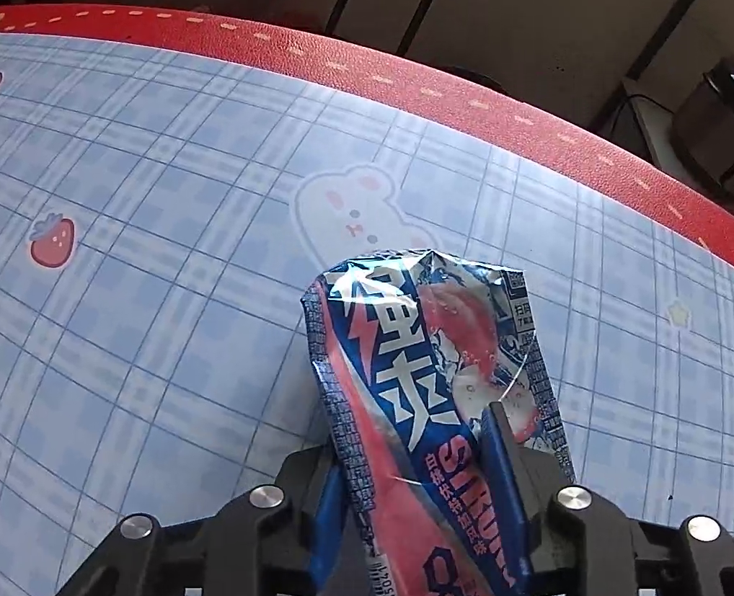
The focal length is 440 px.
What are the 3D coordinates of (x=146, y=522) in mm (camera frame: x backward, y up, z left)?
(-68, -41, 43)

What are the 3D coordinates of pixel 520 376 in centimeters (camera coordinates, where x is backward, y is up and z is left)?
(-13.0, -2.4, -4.7)

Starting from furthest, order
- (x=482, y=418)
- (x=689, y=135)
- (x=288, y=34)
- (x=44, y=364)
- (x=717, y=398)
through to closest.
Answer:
(x=689, y=135) > (x=288, y=34) > (x=717, y=398) > (x=44, y=364) > (x=482, y=418)

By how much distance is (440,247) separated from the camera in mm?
180

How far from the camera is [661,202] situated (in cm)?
22.1

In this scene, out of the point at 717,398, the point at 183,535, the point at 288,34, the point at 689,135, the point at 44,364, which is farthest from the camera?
the point at 689,135

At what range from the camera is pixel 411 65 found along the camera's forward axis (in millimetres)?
236

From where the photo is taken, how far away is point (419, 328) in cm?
12.2

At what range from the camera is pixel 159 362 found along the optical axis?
14.3cm

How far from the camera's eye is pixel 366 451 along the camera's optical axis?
103 millimetres

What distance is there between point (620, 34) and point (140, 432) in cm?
117.4

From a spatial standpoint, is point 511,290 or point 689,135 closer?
point 511,290

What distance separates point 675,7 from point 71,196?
116.9cm

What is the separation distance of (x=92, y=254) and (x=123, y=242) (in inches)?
0.58

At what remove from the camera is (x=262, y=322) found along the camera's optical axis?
0.155 metres

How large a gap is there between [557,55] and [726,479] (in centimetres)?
108.7

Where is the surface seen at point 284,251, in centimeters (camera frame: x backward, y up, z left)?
(-16.9, 1.8, 3.2)

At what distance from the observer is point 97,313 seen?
0.147m

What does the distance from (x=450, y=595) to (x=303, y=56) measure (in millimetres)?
259

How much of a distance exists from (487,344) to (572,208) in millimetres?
114

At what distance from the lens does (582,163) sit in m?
0.222

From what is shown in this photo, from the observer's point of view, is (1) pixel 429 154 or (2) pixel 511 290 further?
(1) pixel 429 154
